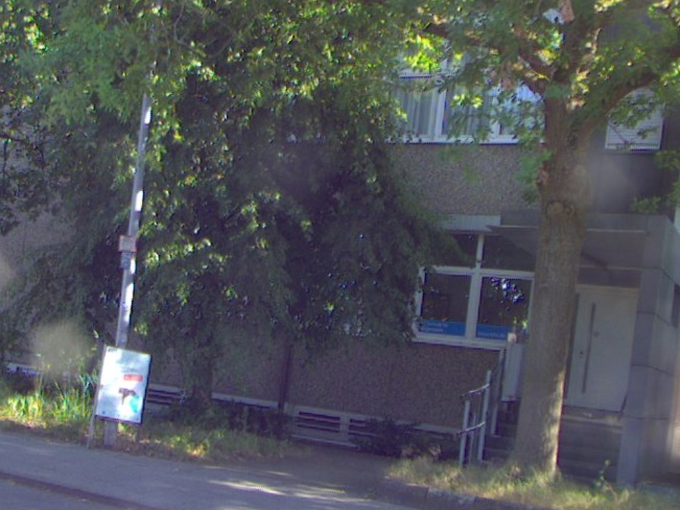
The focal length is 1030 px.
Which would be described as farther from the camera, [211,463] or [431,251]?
[431,251]

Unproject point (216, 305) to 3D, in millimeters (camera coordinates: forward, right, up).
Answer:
(16855, -2040, -801)

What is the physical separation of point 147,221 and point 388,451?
261 inches

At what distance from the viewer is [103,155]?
46.0 ft

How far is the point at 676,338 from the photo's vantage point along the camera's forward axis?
59.8ft

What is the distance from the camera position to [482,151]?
7.60 m

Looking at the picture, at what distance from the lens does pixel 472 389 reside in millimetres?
19992

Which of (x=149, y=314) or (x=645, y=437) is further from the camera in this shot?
(x=645, y=437)

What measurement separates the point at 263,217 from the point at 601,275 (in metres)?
7.74

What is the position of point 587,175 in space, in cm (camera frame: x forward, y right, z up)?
(1174, 259, 80)

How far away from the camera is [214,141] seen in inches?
577

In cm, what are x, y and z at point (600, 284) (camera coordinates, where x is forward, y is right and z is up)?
(2006, 471, -58)

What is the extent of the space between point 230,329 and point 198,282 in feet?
2.69

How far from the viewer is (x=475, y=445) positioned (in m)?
16.8

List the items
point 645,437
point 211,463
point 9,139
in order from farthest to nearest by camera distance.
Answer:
1. point 9,139
2. point 645,437
3. point 211,463

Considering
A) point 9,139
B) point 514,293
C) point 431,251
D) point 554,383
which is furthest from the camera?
point 514,293

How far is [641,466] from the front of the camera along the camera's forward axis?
1558cm

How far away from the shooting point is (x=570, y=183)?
1175 cm

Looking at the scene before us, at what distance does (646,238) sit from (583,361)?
4.47 meters

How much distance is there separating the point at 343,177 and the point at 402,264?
252 centimetres

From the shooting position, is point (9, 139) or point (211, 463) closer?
point (211, 463)

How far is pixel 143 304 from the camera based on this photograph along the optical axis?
48.8ft

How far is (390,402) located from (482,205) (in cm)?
403
